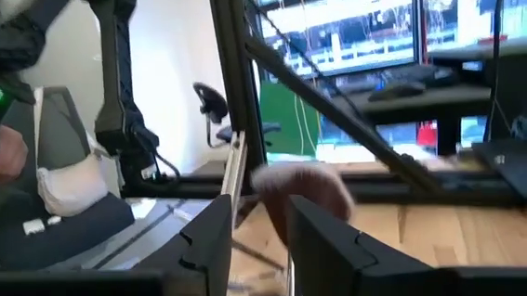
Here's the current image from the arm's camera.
The left/right displacement of the fluffy-headed brush at (309, 178) relative to the tool tip is 3 centimeters right.
The fingertips would draw level with the fluffy-headed brush at (309, 178) after a forward move of 4 centimeters.
